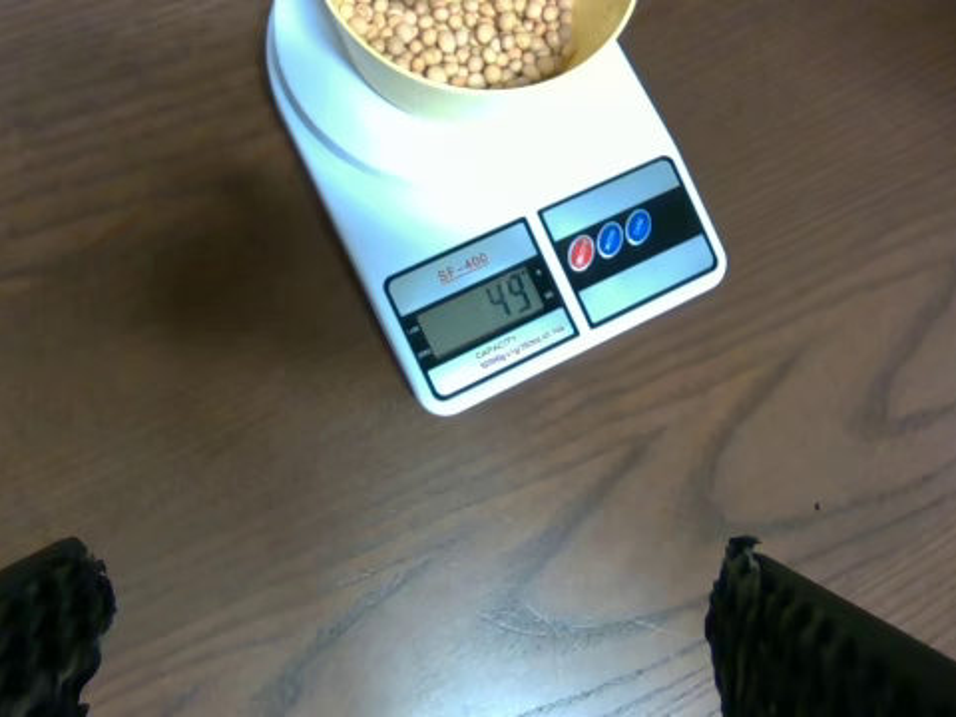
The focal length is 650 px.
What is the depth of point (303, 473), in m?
0.270
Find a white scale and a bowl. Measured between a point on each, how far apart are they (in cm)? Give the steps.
White scale: pixel (524, 228), depth ≈ 27.3 cm
Bowl: pixel (437, 100), depth ≈ 22.6 cm
Gap in the image plane ≈ 5.2 cm
Depth gap = 27.3 − 22.6 = 4.7 cm
Straight-line distance = √(gap in the image plane² + depth gap²) = √(5.2² + 4.7²) = 7.0 cm
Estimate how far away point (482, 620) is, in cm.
26.6
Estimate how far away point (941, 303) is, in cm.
30.8
